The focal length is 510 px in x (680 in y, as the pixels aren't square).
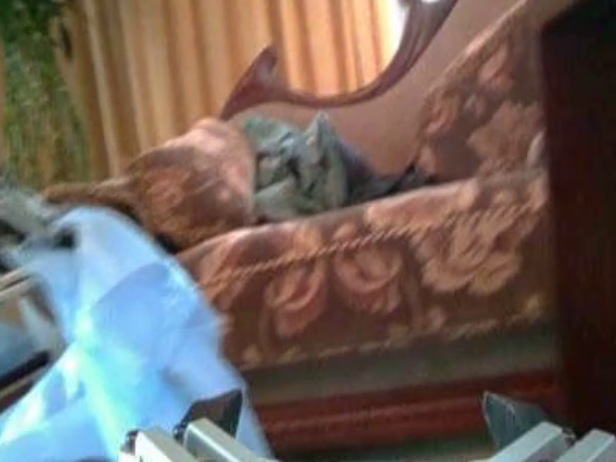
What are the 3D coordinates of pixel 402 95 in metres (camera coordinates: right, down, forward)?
(0.352, -0.376, 1.875)

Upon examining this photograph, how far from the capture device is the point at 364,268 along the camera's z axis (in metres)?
1.02

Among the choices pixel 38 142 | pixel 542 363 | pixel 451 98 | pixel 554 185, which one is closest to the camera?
pixel 554 185

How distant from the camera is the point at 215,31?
2.64 meters

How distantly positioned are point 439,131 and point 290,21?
1.23 m

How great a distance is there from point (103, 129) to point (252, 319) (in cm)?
203.7

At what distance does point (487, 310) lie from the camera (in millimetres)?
960

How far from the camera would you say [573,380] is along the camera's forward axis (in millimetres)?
655

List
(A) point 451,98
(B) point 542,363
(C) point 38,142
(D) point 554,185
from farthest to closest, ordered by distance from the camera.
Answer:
1. (C) point 38,142
2. (A) point 451,98
3. (B) point 542,363
4. (D) point 554,185

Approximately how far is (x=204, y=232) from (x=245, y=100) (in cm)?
86.8

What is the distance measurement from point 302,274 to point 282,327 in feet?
0.31

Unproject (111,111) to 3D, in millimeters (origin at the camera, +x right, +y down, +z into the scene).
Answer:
(-1048, -479, 2770)

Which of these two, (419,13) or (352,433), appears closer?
(352,433)

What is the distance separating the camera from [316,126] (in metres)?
1.57

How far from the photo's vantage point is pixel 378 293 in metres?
1.01

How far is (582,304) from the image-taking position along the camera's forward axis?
63.1 cm

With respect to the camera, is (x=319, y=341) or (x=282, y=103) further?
(x=282, y=103)

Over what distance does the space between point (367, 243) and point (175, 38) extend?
1.99 meters

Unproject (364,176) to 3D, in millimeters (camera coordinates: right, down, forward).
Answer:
(187, -132, 1643)

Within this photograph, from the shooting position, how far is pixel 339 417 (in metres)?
1.13

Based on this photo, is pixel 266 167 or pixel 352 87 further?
pixel 352 87

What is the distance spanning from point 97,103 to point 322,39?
48.89 inches

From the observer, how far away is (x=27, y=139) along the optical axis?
2.09 meters
